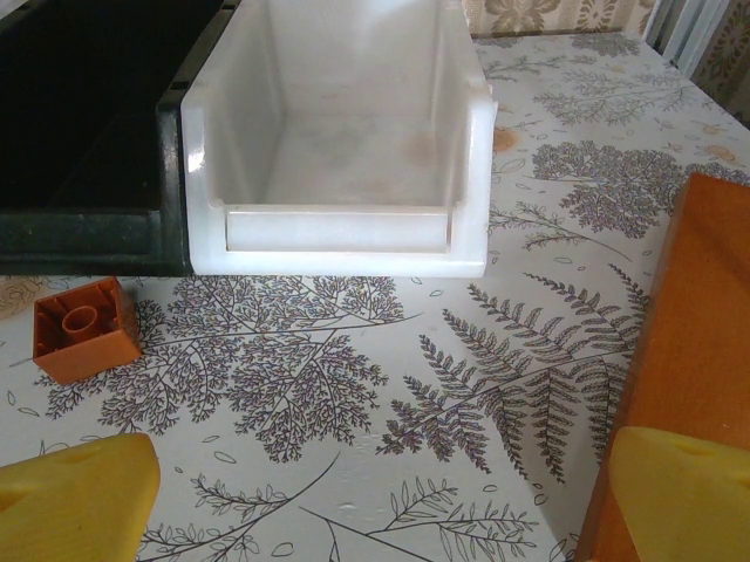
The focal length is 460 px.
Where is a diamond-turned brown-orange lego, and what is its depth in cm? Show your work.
Position in the image: (84, 324)
Edges: (70, 291), (96, 373)
Span in the image = √((96 - 70)² + (373 - 291)²) = 86 px
Actual span ≈ 3.6 cm
Distance from the camera = focal length × actual span / span in the image = 460 × 3.6 / 86 = 19.3 cm
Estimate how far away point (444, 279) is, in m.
0.22
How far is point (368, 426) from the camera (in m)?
0.17
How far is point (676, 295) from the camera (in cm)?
19.1
